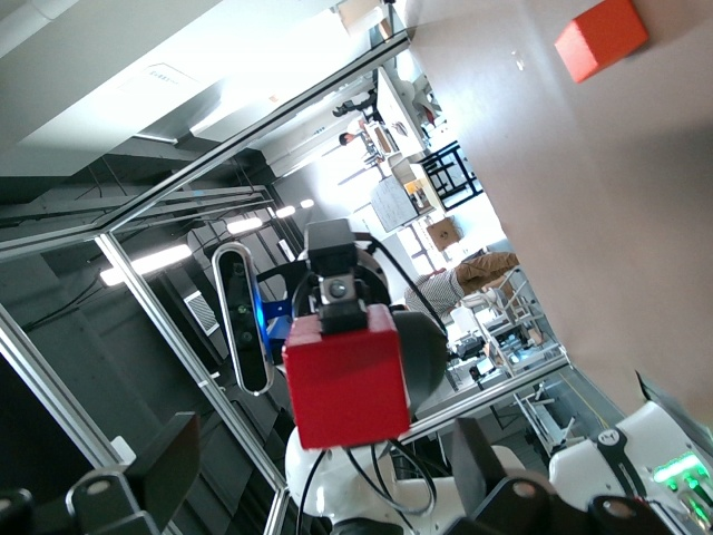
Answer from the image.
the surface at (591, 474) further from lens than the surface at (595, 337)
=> no
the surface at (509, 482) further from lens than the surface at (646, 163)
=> no
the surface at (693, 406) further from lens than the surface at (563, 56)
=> yes
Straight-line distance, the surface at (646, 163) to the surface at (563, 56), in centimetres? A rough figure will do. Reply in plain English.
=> The distance of the surface at (646, 163) from the surface at (563, 56) is about 16 centimetres.
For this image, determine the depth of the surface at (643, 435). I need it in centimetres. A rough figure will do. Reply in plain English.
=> The estimated depth of the surface at (643, 435) from the camera is 78 centimetres.
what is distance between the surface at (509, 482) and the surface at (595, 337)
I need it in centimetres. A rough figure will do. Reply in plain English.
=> Between the surface at (509, 482) and the surface at (595, 337), the distance is 103 centimetres.
